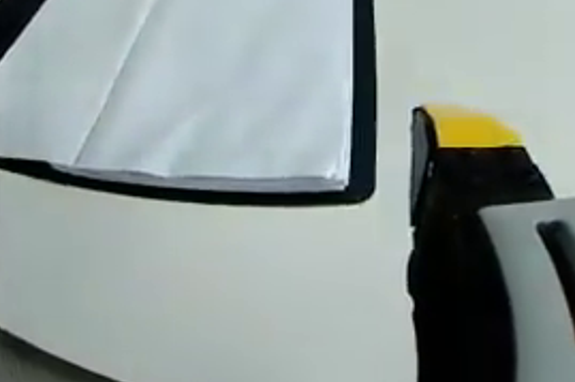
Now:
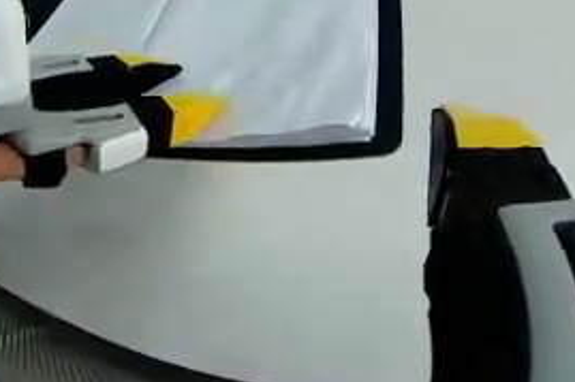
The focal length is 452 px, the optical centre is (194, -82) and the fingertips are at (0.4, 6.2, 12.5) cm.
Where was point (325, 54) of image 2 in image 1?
[300, 98]
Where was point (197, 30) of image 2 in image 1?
[171, 65]
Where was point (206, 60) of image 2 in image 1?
[180, 97]
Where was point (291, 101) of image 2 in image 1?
[267, 145]
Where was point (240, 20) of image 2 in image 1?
[215, 58]
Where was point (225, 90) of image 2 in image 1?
[200, 130]
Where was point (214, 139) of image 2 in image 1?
[192, 180]
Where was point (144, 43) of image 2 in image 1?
[117, 75]
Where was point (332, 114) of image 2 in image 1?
[308, 162]
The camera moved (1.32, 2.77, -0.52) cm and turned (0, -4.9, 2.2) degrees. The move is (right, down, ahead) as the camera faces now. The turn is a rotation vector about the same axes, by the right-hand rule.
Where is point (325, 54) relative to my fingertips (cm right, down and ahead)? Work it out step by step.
Match in image 1: (300, 98)
Lens distortion: too large to triangulate
Depth ≈ 25.8 cm
Right of the camera ≈ 8.0 cm
Down from the camera ≈ 8.3 cm
From the fingertips = (right, down, depth) - fingertips = (8.0, 8.3, 25.8) - (0.4, 6.2, 12.5) = (7.6, 2.1, 13.3) cm
Would the fingertips close on that exact spot? no
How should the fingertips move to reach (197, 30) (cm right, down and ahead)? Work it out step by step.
Match in image 1: (171, 65)
Lens distortion: too large to triangulate
Depth ≈ 34.3 cm
Right of the camera ≈ 0.3 cm
Down from the camera ≈ 8.8 cm
From the fingertips = (right, down, depth) - fingertips = (0.3, 8.8, 34.3) - (0.4, 6.2, 12.5) = (-0.1, 2.6, 21.8) cm
Would the fingertips close on that exact spot? no
